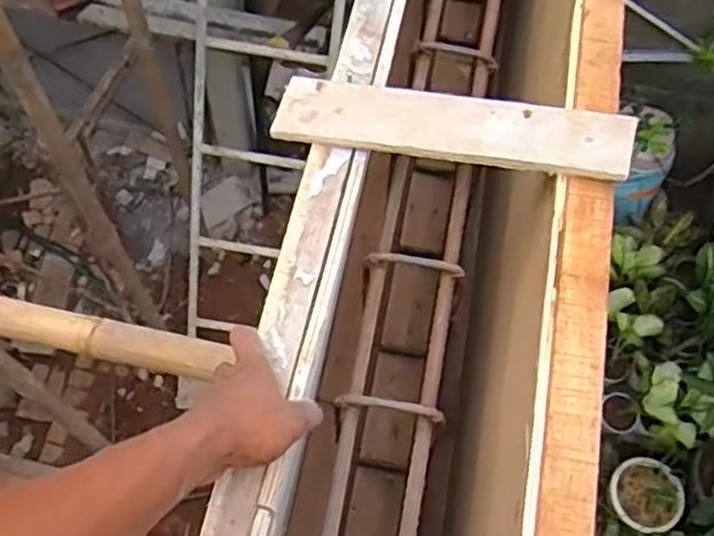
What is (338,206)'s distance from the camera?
66.1 cm

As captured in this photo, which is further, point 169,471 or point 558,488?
point 558,488

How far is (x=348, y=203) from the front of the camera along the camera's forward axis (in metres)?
0.663

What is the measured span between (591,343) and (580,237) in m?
0.091

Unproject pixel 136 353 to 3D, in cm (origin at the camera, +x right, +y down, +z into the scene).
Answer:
(-33.8, 13.1, 112.8)

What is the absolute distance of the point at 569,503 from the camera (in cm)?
52.1

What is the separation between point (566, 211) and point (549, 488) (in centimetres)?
22.8

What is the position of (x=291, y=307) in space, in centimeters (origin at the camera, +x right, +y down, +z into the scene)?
(-5.5, 3.3, 61.8)

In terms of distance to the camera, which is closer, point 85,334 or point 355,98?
point 355,98

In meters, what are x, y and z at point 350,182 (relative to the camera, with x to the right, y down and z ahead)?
(-0.006, -0.078, 0.671)

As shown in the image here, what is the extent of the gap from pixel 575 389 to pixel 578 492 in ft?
0.247

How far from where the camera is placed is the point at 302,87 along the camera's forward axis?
0.698 m

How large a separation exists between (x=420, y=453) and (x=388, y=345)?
0.966 feet

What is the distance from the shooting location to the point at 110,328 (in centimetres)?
113.4

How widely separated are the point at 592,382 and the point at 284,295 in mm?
255

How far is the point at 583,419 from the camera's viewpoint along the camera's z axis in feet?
1.792

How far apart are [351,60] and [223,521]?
17.35 inches

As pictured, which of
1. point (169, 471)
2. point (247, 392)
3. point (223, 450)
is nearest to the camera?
point (169, 471)

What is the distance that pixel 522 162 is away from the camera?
2.094 ft

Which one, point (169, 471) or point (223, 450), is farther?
point (223, 450)

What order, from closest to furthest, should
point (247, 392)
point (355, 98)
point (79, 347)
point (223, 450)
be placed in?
point (223, 450)
point (247, 392)
point (355, 98)
point (79, 347)

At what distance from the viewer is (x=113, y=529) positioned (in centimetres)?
37.2

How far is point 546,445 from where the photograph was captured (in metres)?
0.538
